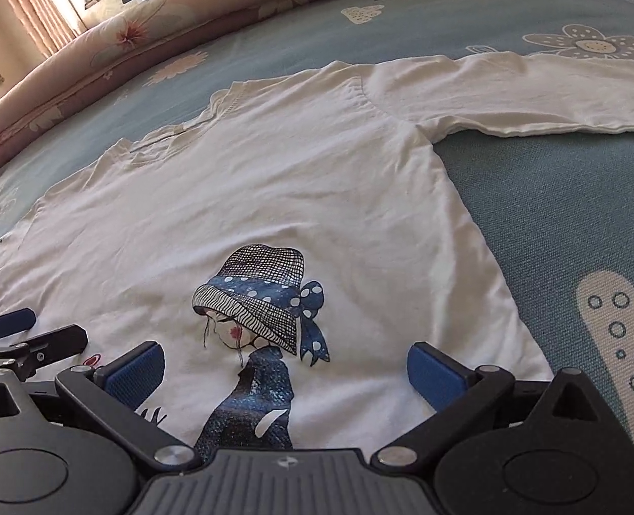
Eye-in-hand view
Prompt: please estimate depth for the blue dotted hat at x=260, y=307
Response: Roughly 18.1 cm.

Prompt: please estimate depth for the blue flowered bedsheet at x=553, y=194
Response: Roughly 17.2 cm.

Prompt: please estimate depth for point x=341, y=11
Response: Roughly 56.3 cm.

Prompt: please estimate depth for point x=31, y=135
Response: Roughly 85.0 cm.

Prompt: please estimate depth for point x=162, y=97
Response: Roughly 52.6 cm.

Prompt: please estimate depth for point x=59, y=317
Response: Roughly 23.5 cm.

